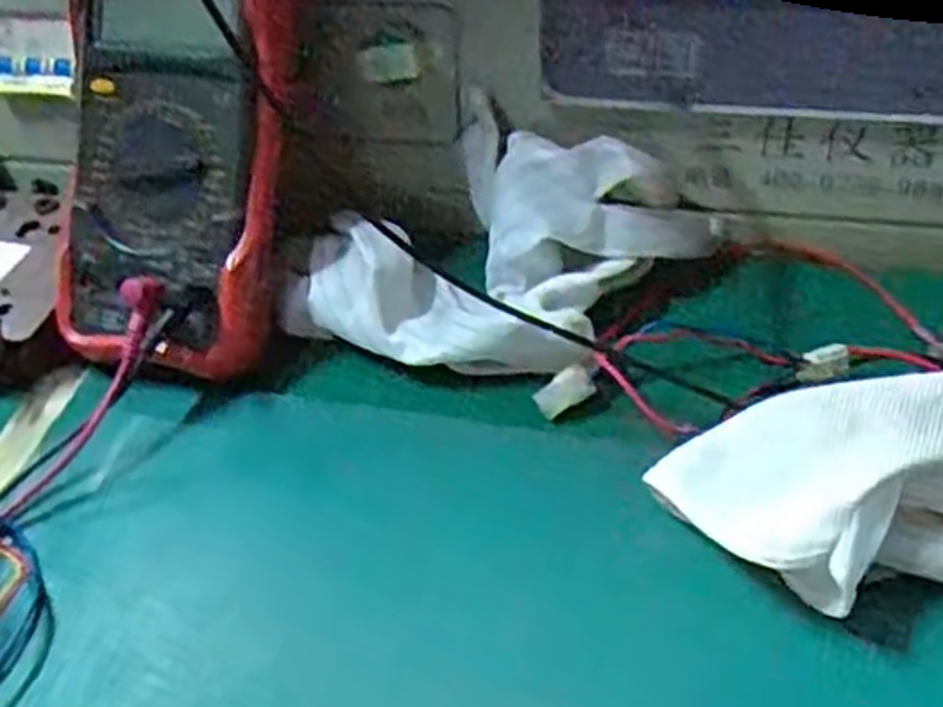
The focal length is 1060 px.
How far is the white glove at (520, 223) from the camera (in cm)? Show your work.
Opposite edges: (279, 311), (715, 238)
Actual size ~ 20.0 cm
Size in pixels = sqrt((715 - 279)**2 + (311 - 238)**2) = 442 px
Depth = focal length * actual size / size in pixels = 1060 * 20.0 / 442 = 48.0 cm
